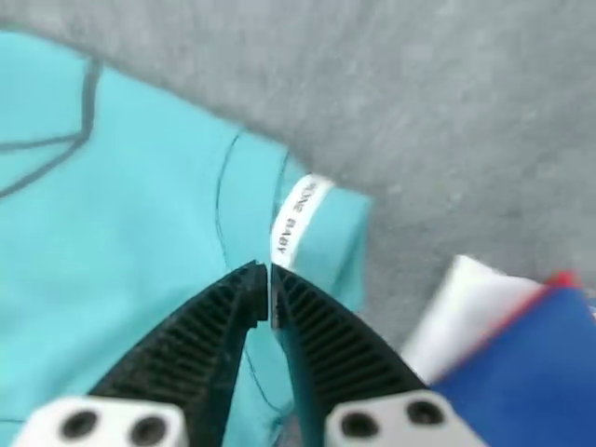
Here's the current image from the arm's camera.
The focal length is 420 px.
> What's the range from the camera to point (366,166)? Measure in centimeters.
Its depth is about 16.8 centimeters.
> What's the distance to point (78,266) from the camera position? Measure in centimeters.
16.3 centimeters or so.
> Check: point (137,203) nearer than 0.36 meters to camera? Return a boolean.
True
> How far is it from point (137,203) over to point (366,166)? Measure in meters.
Roughly 0.090 meters in a straight line.
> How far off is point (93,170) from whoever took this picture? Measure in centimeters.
Looks like 15.6 centimeters.
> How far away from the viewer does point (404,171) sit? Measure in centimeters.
Close to 17.0 centimeters.
